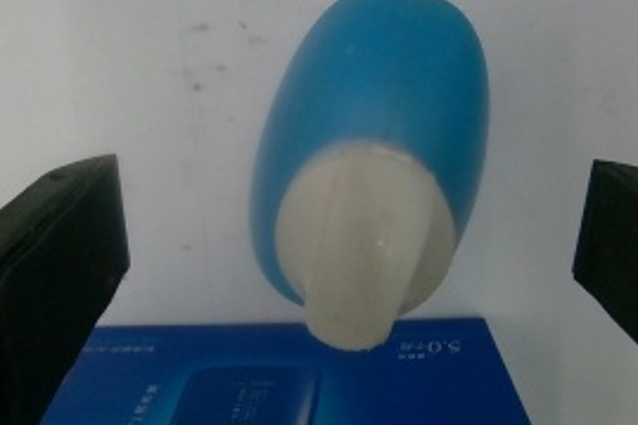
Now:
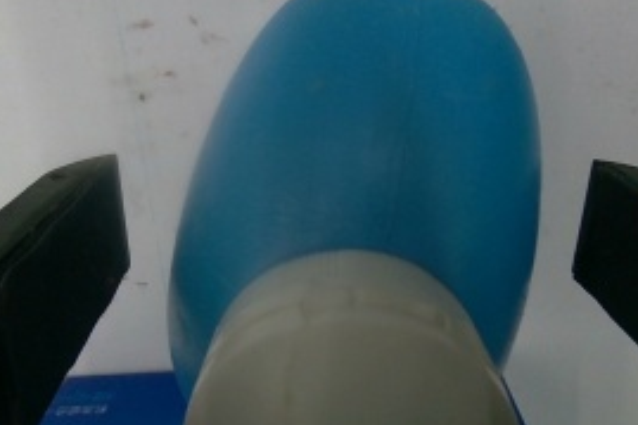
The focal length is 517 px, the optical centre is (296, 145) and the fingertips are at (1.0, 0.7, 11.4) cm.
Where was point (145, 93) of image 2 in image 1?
[199, 84]
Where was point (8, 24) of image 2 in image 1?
[91, 24]
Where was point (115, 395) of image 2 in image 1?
[160, 339]
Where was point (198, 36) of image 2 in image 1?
[246, 38]
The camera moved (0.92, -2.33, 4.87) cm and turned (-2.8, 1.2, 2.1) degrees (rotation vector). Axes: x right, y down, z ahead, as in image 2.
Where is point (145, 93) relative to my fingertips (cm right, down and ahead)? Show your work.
Match in image 1: (199, 84)
Lens distortion: small
With the camera's turn undone = (199, 84) rotated by (2.8, -1.2, -2.1) degrees = (184, 62)
Shift in x = 184 - 145 = 39 px
Pixels from centre = 184 - 296 = -112 px
Depth = (focal length * move right - pixels from centre * move ahead) / shift = (517 * 0.92 - (-112) * 4.87) / 39 = (475.64 - (-545.44)) / 39 = 1021.08 / 39 = 26.2 cm
Right of the camera = (x - centre x) * depth / focal length = (145 - 296) * 26.2 / 517 = -7.7 cm
Down from the camera = (y - centre y) * depth / focal length = (93 - 145) * 26.2 / 517 = -2.6 cm
From the fingertips = (right, down, depth) - fingertips = (-7.7, -2.6, 26.2) - (1.0, 0.7, 11.4) = (-8.7, -3.3, 14.8) cm
Would the fingertips close on that exact spot? no
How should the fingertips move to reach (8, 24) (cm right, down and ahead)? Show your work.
Match in image 1: (91, 24)
Lens distortion: small
With the camera's turn undone = (91, 24) rotated by (2.8, -1.2, -2.1) degrees = (71, 4)
Shift in x = 71 - 8 = 63 px
Pixels from centre = 71 - 296 = -225 px
Depth = (focal length * move right - pixels from centre * move ahead) / shift = (517 * 0.92 - (-225) * 4.87) / 63 = (475.64 - (-1095.75)) / 63 = 1571.39 / 63 = 24.9 cm
Right of the camera: about -14.1 cm
Down from the camera: about -5.9 cm
From the fingertips = (right, down, depth) - fingertips = (-14.1, -5.9, 24.9) - (1.0, 0.7, 11.4) = (-15.1, -6.6, 13.5) cm
Would the fingertips close on that exact spot? no
